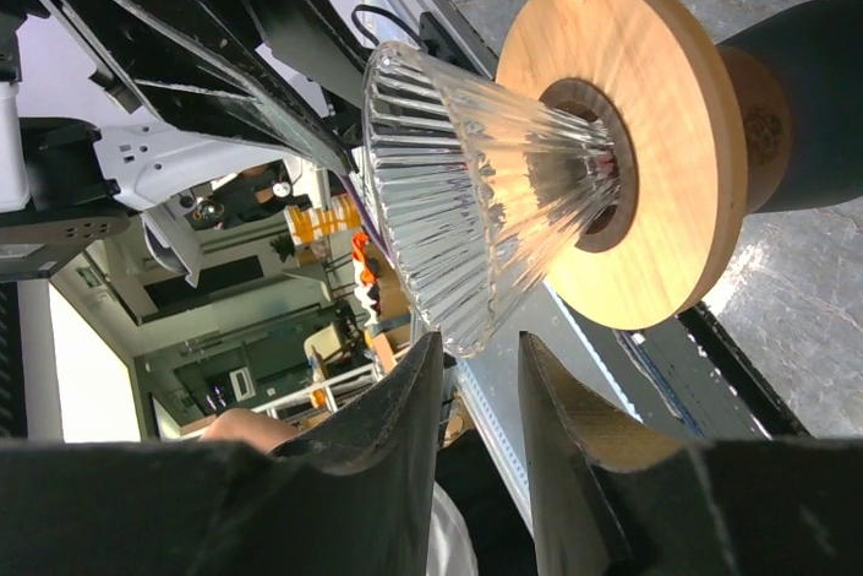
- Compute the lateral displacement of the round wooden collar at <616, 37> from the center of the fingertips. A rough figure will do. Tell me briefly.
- Should be 0.04m right.
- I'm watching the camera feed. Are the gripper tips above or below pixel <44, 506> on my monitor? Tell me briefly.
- The gripper tips appear above pixel <44, 506> in the camera image.
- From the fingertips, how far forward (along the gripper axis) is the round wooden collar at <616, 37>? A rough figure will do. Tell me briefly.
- Around 0.07m to go.
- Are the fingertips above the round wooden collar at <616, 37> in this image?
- No.
